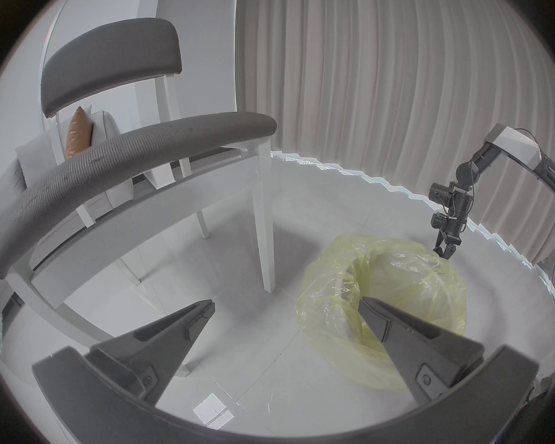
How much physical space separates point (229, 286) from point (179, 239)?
1.152 feet

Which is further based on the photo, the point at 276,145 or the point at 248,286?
the point at 276,145

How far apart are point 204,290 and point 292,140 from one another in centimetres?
150.4

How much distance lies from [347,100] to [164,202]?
1442mm

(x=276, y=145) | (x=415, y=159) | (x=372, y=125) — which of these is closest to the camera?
(x=415, y=159)

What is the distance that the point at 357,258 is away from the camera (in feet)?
0.793

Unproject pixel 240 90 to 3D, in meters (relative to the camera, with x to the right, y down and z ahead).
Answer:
(-0.455, -1.566, 1.525)

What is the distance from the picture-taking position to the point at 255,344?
0.334 meters

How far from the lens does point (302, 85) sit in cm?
114.7

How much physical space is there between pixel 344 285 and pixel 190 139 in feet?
0.841

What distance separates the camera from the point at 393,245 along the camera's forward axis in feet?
0.839

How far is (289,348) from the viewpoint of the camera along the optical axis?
1.064 ft

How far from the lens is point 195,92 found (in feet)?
4.110

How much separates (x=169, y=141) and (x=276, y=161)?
58.42 inches

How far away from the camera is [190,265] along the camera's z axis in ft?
1.731

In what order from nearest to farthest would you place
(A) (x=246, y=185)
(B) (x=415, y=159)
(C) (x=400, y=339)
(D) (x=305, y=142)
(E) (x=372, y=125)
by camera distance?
(C) (x=400, y=339) → (A) (x=246, y=185) → (B) (x=415, y=159) → (E) (x=372, y=125) → (D) (x=305, y=142)

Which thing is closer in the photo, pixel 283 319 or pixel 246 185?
pixel 246 185

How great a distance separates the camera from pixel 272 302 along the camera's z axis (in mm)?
428

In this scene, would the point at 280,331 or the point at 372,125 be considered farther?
the point at 372,125

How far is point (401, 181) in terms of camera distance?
3.319 feet

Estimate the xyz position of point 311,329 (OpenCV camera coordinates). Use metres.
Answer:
(0.043, 0.139, 0.178)

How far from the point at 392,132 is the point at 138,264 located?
1.706 metres

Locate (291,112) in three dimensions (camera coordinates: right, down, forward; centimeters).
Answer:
(13.0, -104.8, 132.4)
